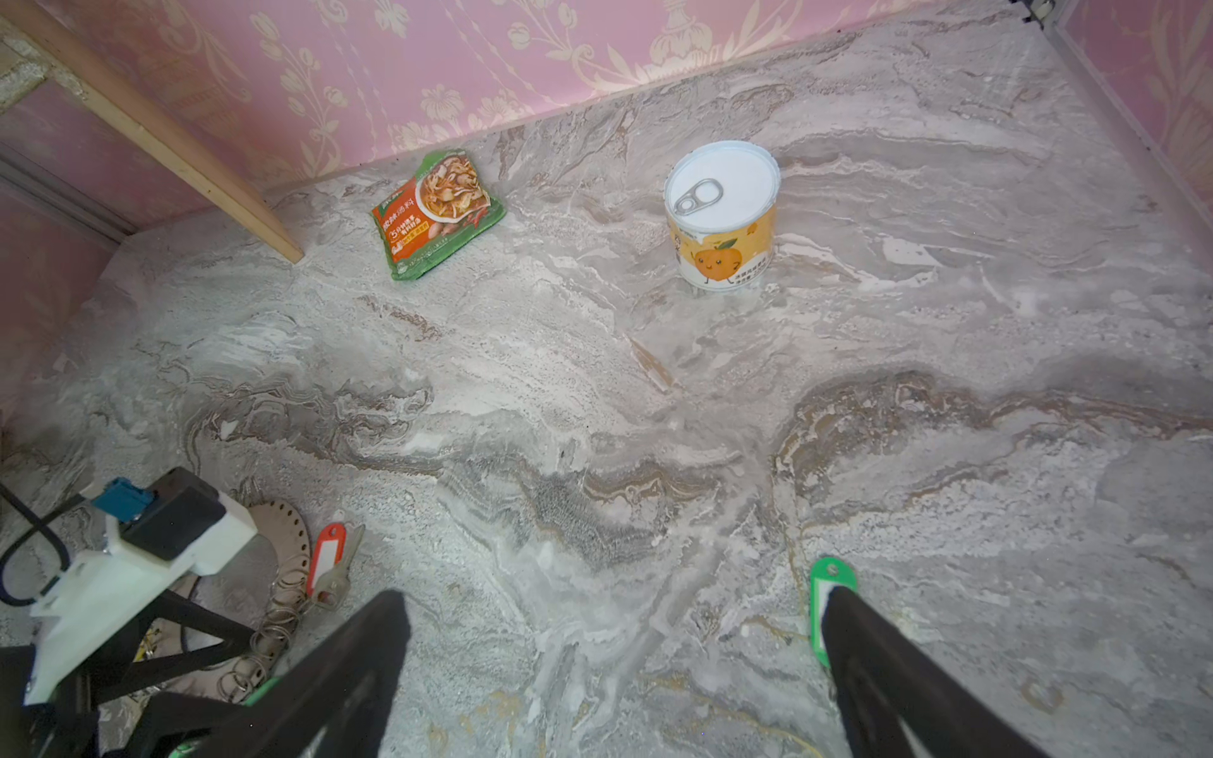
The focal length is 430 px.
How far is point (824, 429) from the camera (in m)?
0.259
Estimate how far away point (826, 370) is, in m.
0.274
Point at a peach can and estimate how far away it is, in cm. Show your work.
Pixel: (722, 185)
Endpoints: (666, 210), (773, 220)
Span in pixels = sqrt((773 - 666)**2 + (220 - 210)**2) = 107 px
Physical span ~ 6.9 cm
Depth = focal length * physical span / span in pixels = 430 * 6.9 / 107 = 27.7 cm
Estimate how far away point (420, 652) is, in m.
0.268
